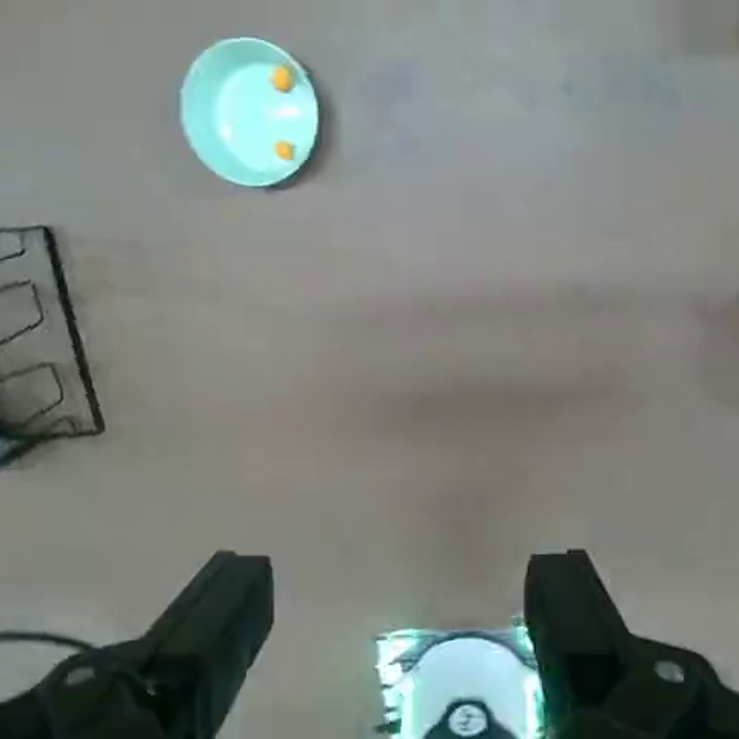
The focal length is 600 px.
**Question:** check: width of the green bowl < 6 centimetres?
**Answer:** no

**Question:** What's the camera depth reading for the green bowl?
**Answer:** About 55 centimetres.

